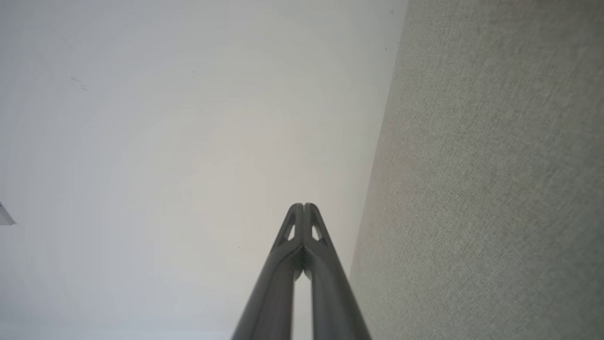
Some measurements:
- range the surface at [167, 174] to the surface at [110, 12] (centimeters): 28.5
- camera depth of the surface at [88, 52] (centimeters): 37.4
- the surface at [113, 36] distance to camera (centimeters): 37.0
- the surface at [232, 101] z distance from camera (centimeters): 44.5
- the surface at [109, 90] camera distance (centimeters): 40.0
